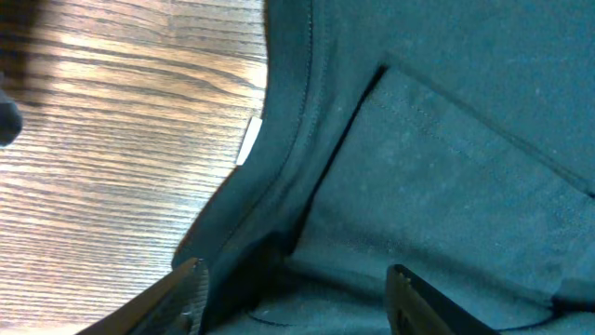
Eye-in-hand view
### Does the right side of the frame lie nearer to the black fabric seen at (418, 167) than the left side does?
Yes

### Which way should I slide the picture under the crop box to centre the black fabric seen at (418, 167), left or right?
Left

